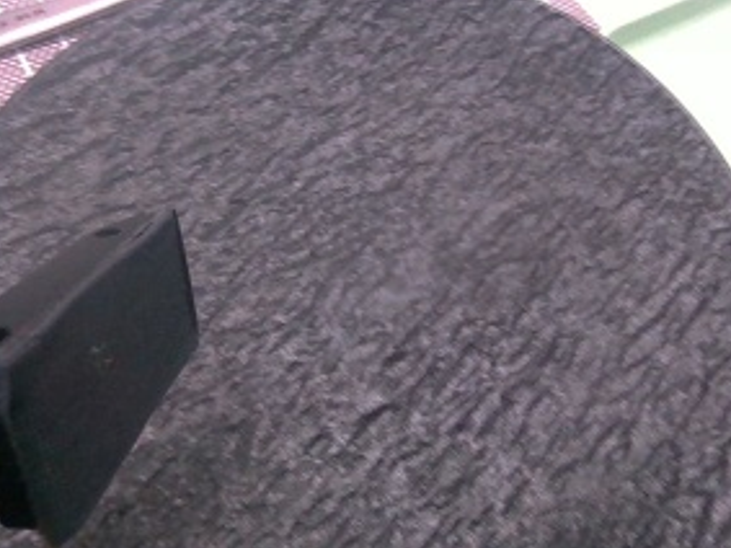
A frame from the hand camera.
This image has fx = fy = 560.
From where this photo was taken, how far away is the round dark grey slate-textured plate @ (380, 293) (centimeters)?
Around 14.4 centimeters.
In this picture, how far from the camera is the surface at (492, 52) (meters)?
Around 0.173 meters.
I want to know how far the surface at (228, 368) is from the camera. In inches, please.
Around 5.2 inches.
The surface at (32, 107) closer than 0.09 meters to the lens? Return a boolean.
False
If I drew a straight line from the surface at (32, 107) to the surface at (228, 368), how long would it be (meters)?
Around 0.083 meters.
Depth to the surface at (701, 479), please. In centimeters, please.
Around 12.0 centimeters.
